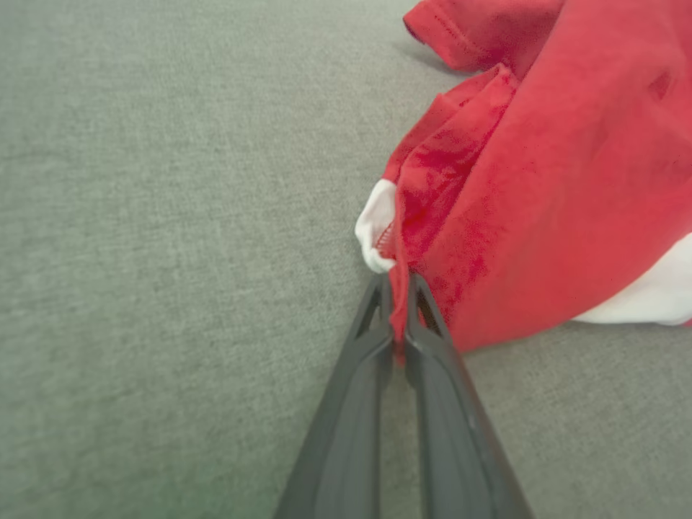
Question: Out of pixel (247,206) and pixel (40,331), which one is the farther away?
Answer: I think pixel (247,206).

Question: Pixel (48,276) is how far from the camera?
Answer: Estimated at 9.6 cm.

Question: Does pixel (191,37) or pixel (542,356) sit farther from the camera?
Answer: Pixel (191,37).

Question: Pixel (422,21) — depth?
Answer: Pixel (422,21) sits about 19.5 cm away.

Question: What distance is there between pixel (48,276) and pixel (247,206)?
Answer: It comes to 5.5 cm.

